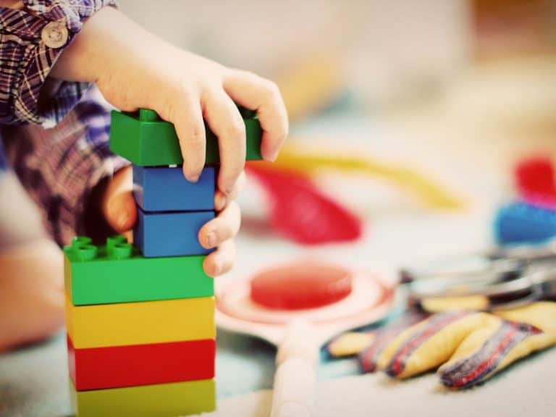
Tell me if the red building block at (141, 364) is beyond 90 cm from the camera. no
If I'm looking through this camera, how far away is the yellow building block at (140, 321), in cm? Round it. 49 cm
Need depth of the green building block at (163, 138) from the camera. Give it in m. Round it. 0.48 m
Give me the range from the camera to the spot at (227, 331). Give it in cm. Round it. 60 cm
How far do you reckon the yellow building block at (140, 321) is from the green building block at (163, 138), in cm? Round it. 8 cm
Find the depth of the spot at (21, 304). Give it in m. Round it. 0.60 m
